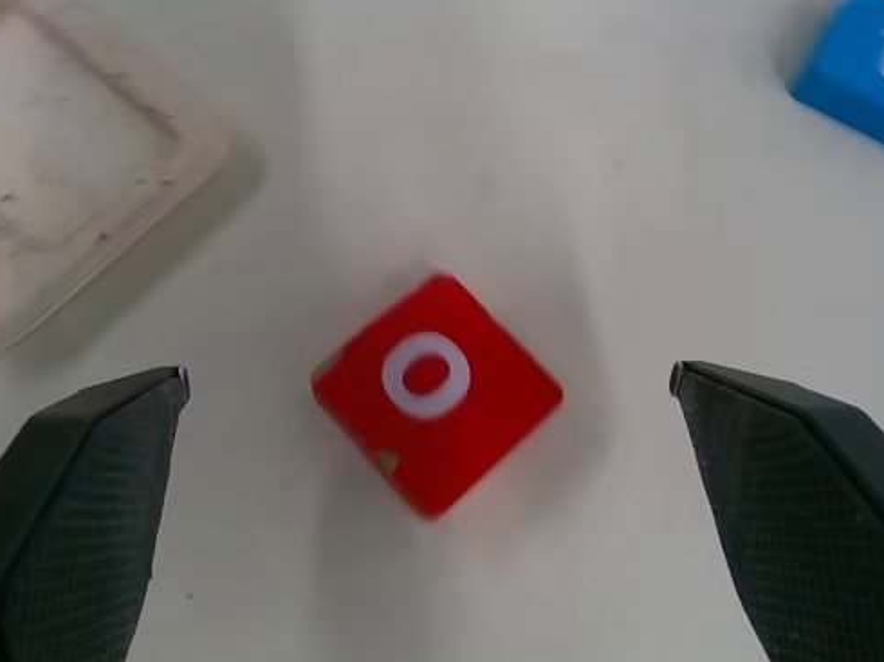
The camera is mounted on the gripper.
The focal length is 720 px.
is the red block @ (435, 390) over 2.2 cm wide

Yes

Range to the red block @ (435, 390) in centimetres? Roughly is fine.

12 cm

